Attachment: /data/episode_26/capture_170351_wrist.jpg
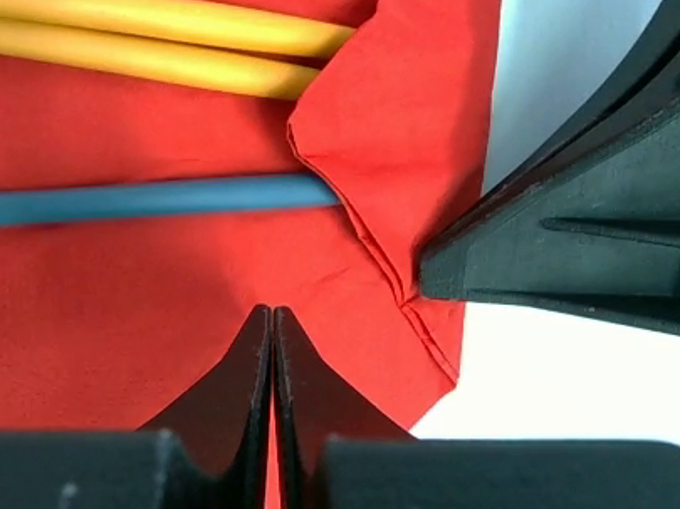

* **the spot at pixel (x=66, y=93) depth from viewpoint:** 0.132 m
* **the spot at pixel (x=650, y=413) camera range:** 0.263 m
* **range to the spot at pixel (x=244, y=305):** 0.164 m
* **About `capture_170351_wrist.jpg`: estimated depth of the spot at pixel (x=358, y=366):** 0.185 m
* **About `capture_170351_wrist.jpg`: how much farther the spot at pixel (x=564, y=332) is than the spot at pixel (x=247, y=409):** 0.138 m
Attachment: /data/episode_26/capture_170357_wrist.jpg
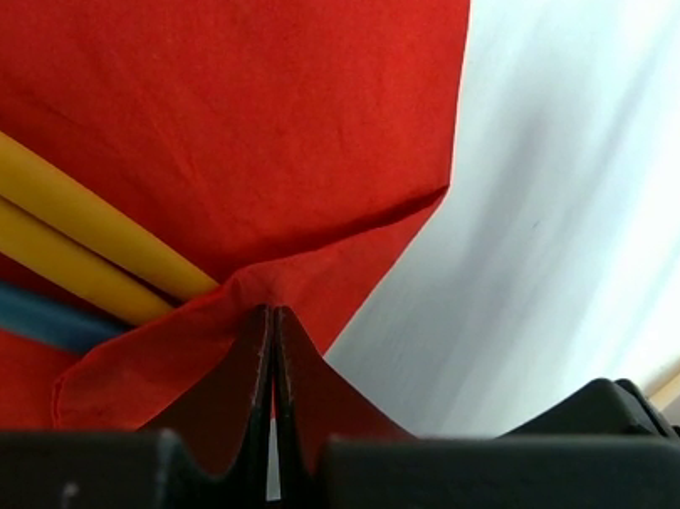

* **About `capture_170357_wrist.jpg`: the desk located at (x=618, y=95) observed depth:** 0.217 m
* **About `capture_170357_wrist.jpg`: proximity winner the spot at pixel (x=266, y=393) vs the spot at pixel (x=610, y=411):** the spot at pixel (x=266, y=393)
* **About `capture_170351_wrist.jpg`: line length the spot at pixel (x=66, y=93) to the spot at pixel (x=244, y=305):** 0.065 m
